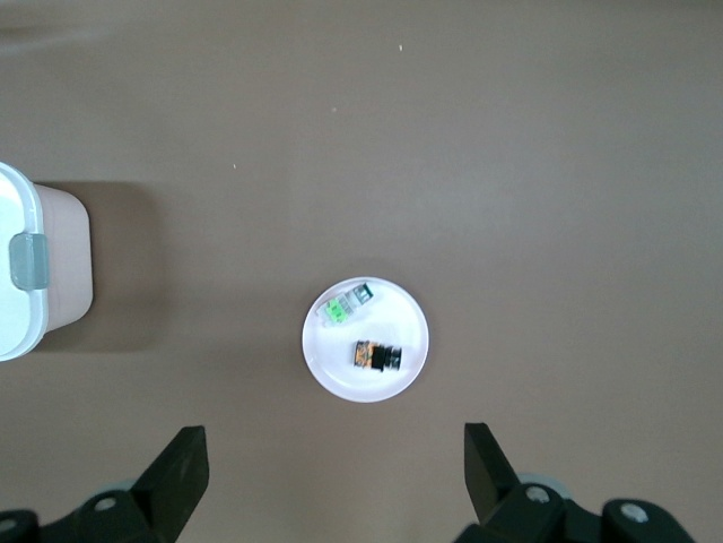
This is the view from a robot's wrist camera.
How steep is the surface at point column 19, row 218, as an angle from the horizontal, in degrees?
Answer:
4 deg
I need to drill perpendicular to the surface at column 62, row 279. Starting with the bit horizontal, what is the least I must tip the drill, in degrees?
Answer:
11 deg
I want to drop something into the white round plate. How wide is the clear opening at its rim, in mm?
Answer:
173mm
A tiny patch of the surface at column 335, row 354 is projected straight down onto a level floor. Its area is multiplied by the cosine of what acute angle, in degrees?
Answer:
2 deg
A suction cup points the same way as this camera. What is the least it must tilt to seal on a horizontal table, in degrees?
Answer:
5 deg
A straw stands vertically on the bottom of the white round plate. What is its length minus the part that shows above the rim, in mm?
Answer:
14mm
